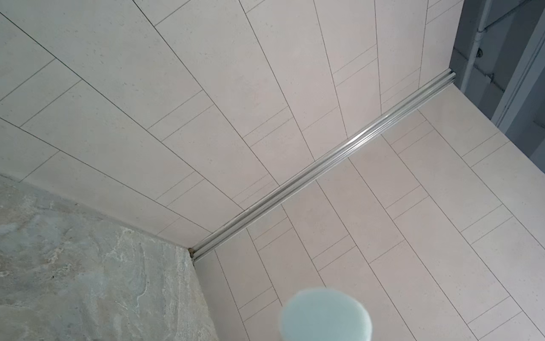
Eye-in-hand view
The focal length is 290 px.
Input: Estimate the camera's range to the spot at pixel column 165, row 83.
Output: 22.2 in.
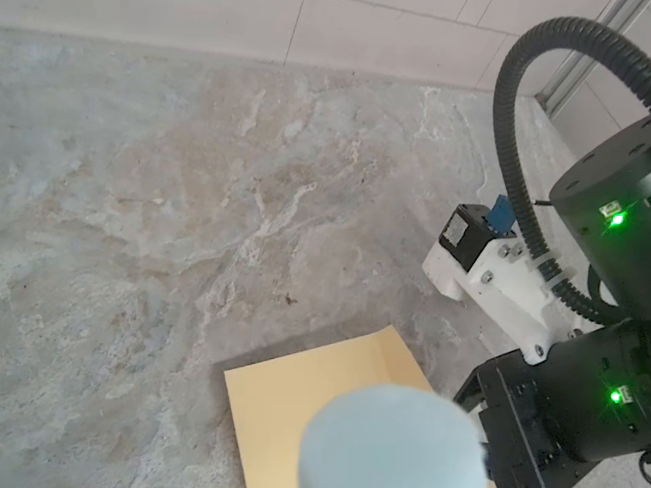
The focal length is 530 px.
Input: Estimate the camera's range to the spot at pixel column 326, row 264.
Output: 18.3 in.
